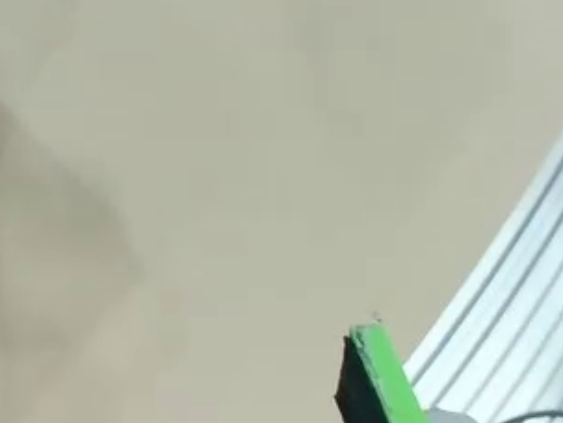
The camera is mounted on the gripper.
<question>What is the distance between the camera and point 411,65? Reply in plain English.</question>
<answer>45.3 cm, roughly.</answer>
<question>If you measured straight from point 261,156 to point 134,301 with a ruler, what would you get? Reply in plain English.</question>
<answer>The distance is about 12.0 cm.</answer>
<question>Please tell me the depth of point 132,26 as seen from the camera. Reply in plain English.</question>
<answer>41.7 cm or so.</answer>
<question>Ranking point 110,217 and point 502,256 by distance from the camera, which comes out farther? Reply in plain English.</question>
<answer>I'd go with point 502,256.</answer>
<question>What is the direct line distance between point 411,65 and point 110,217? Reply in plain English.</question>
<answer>I'd say 22.7 cm.</answer>
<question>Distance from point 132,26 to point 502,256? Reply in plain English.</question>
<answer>Just about 40.2 cm.</answer>
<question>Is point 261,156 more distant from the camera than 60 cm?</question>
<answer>No.</answer>
